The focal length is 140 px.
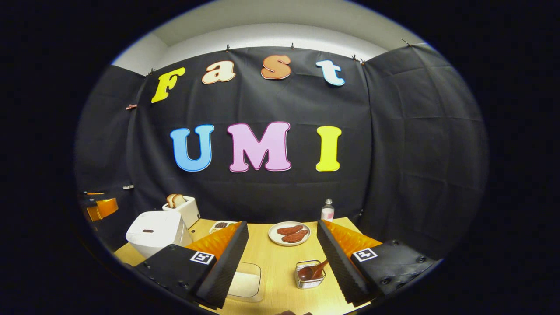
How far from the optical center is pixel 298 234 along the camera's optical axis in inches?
23.14

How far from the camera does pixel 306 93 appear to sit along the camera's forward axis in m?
0.800

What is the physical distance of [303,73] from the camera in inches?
30.75

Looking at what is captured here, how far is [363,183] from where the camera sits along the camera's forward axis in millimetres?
923

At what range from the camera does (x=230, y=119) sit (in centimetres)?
74.0

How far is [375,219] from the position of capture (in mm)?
796

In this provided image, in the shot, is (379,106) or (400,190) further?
(379,106)

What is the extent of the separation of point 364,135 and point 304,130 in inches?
18.59

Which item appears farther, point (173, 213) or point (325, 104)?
point (325, 104)

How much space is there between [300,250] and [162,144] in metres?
1.025

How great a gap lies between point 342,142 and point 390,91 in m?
0.604

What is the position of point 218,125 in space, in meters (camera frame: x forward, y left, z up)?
(0.732, 0.360, 0.232)

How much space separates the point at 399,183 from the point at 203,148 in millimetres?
1226

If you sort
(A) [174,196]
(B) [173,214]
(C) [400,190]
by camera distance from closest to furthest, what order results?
(B) [173,214], (A) [174,196], (C) [400,190]

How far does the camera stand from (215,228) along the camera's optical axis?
61.2cm

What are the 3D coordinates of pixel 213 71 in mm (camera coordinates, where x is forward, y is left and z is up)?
(666, 450, 668)

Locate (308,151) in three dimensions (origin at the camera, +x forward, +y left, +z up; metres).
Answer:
(0.832, -0.161, 0.067)

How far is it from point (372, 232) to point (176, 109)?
66.53 inches

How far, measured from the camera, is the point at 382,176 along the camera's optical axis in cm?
80.7

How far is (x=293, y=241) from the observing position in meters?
0.533

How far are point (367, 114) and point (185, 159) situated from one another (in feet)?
4.320

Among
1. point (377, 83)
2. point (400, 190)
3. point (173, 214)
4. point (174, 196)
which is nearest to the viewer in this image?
point (173, 214)
